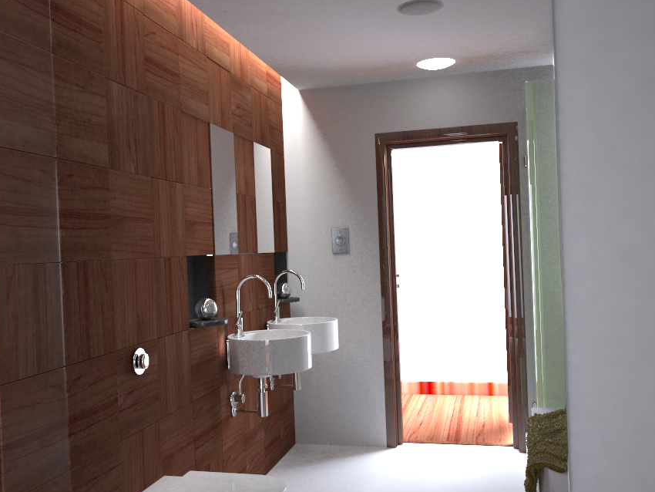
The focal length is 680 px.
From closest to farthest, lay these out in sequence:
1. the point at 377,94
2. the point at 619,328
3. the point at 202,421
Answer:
1. the point at 619,328
2. the point at 377,94
3. the point at 202,421

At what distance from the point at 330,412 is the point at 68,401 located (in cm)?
82

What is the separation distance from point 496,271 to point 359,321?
0.38 metres

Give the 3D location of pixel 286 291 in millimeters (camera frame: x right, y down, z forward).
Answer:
(-115, 128, 1895)

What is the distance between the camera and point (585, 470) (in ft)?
5.72

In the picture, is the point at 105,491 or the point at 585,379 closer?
the point at 585,379

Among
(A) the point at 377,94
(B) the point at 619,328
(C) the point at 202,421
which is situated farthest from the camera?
(C) the point at 202,421

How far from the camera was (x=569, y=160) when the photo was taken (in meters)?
1.75

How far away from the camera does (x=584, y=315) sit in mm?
1743

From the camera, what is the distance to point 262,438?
1.91 m

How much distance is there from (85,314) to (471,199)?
118cm

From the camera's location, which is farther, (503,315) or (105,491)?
(105,491)

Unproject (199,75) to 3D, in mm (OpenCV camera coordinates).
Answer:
(-368, -486, 1952)

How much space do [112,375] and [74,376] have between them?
0.13 m

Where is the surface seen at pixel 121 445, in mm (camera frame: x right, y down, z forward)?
(-616, 596, 2013)

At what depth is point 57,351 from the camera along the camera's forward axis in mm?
2016

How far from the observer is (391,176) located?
1.83 m

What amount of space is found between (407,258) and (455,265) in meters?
0.13

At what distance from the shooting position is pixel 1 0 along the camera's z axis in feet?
6.04

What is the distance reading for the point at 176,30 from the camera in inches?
77.4

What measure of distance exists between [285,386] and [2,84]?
3.71 feet

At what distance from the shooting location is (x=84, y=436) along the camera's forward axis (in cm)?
204

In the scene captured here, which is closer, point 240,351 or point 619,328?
point 619,328
